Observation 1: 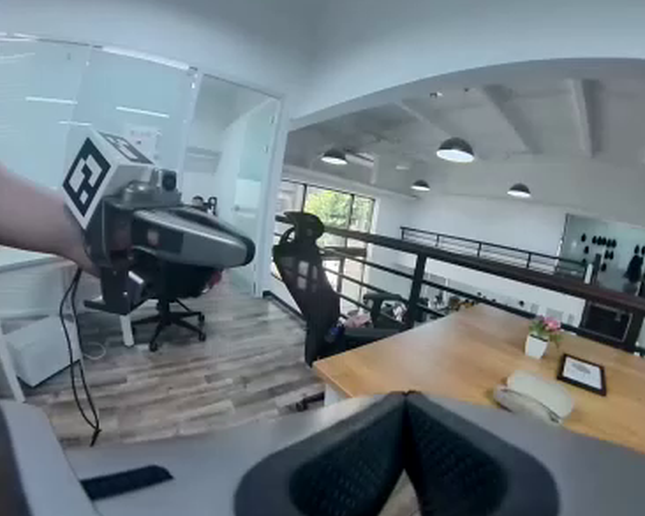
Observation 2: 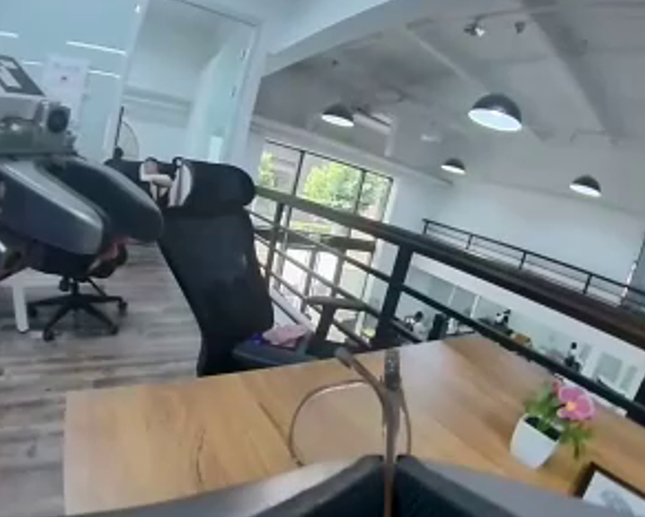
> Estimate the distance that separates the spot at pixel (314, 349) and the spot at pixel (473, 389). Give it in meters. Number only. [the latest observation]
0.73
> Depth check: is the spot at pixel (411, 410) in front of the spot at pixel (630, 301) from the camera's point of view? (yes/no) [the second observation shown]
yes
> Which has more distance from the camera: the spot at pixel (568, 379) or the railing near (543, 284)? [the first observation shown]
railing near (543, 284)
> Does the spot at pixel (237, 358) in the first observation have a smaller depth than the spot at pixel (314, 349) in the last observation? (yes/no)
no
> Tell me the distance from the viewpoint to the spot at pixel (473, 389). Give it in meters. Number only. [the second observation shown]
0.61
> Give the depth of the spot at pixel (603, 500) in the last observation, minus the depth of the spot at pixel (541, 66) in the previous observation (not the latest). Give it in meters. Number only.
-0.63
